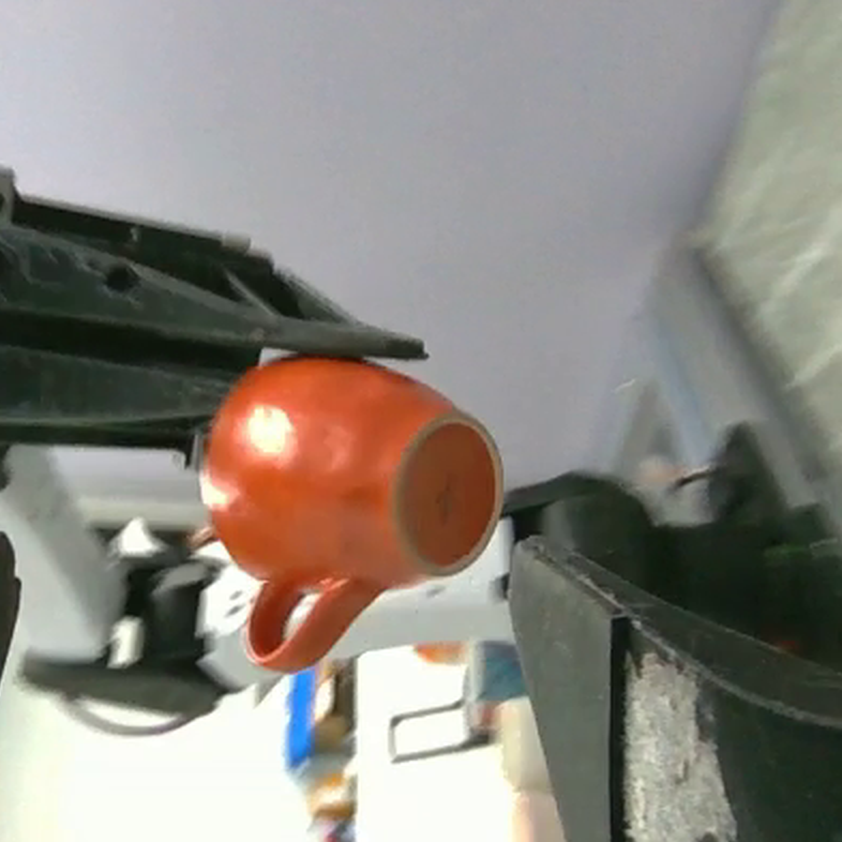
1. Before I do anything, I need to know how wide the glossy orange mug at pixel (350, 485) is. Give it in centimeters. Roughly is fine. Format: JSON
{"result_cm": 7}
